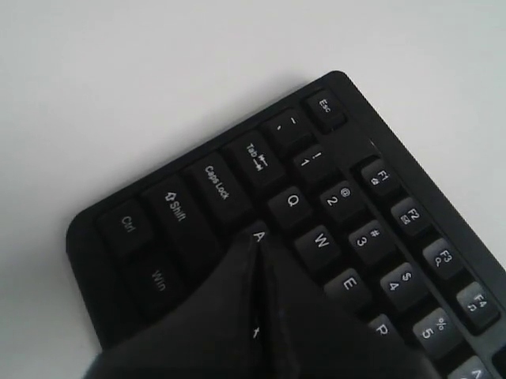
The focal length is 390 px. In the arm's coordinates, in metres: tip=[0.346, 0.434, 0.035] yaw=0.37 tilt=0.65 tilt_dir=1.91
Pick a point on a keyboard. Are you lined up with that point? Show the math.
Keyboard: at (313, 171)
Going straight down, the gripper lands at: (251, 285)
Error right in the picture: about 0.024 m
Error up in the picture: about 0.044 m
Picture right, in the arm's axes = (cos(yaw), sin(yaw)) = (cos(0.37), sin(0.37)) = (0.932, 0.362)
Picture up, in the arm's axes = (-sin(yaw), cos(yaw)) = (-0.362, 0.932)
Move = error right * picture right + error up * picture up = 0.024 * (0.932, 0.362) + 0.044 * (-0.362, 0.932) = (0.006, 0.050) m
Target = tip + move = (0.346, 0.434) + (0.006, 0.050) = (0.352, 0.484) m
Length of the move = sqrt(0.006^2 + 0.050^2) = 0.050 m
Lined up (within 0.02 m)? 0.050 >= 0.02, so no
